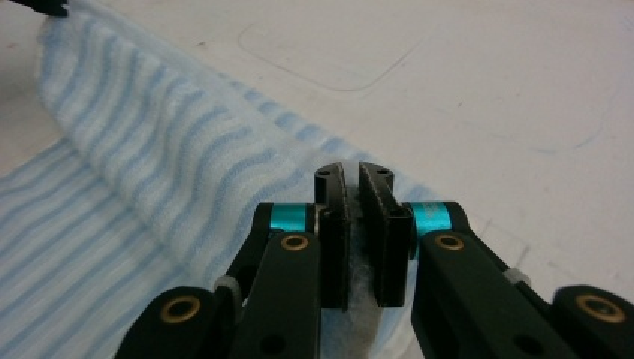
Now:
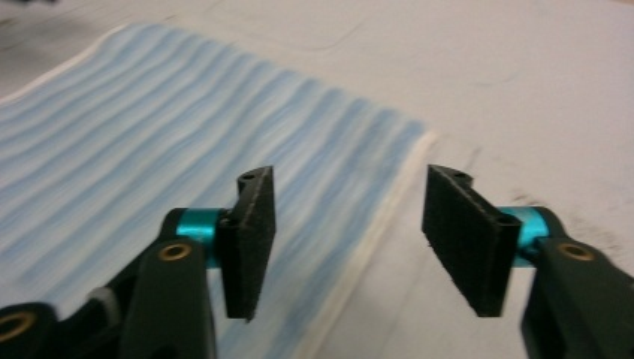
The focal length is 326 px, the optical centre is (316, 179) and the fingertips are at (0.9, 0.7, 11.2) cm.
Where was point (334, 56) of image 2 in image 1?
[367, 101]
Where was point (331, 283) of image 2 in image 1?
out of view
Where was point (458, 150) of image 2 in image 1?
[503, 245]
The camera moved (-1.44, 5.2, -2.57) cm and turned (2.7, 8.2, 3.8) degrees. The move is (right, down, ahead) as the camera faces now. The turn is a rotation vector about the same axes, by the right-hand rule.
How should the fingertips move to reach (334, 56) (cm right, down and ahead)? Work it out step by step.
In image 1: (367, 101)
Lens distortion: small
Corrected for the turn = (367, 101) rotated by (-2.7, -8.2, -3.8) degrees = (315, 116)
Disparity in y = 116 - 56 = 60 px
Pixels from centre = 116 - 179 = -63 px
Depth = (focal length * move down - pixels from centre * move ahead) / disparity = (326 * 5.2 - (-63) * (-2.57)) / 60 = (1695.2 - 161.91) / 60 = 1533.29 / 60 = 25.6 cm
Right of the camera = (x - centre x) * depth / focal length = (334 - 316) * 25.6 / 326 = 1.4 cm
Down from the camera = (y - centre y) * depth / focal length = (56 - 179) * 25.6 / 326 = -9.7 cm
From the fingertips = (right, down, depth) - fingertips = (1.4, -9.7, 25.6) - (0.9, 0.7, 11.2) = (0.5, -10.4, 14.4) cm
Would closing now pinch that exact spot? no
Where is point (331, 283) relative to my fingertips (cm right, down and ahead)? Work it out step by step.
In image 1: out of view, so can't triangulate
Depth by eye ≈ 14.3 cm
Right of the camera = (x - centre x) * depth / focal length = (331 - 316) * 14.3 / 326 = 0.7 cm
Down from the camera = (y - centre y) * depth / focal length = (283 - 179) * 14.3 / 326 = 4.6 cm
From the fingertips = (right, down, depth) - fingertips = (0.7, 4.6, 14.3) - (0.9, 0.7, 11.2) = (-0.2, 3.9, 3.1) cm
Would closing now pinch that exact spot? no
